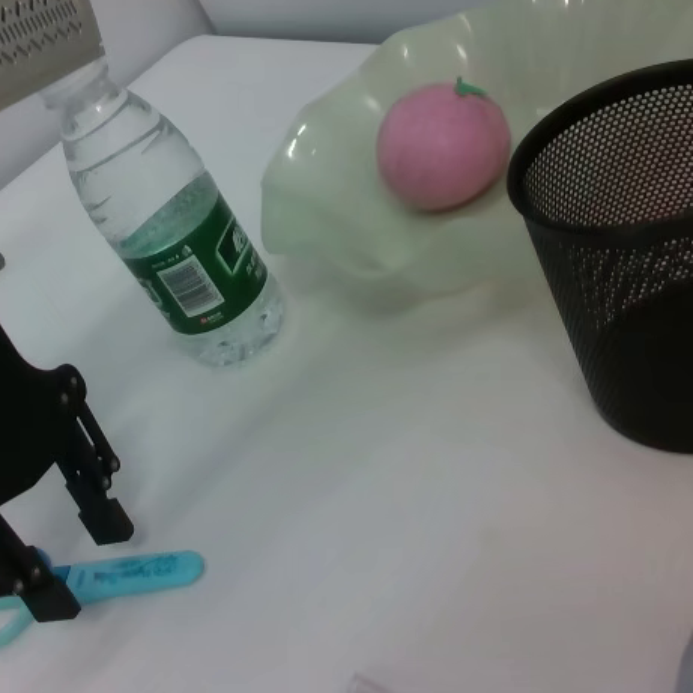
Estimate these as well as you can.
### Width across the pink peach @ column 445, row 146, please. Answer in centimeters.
I'd estimate 6.6 centimetres.

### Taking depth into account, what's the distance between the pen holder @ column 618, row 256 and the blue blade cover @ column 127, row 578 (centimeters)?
Roughly 23.7 centimetres in a straight line.

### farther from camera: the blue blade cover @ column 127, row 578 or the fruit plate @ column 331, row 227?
It would be the fruit plate.

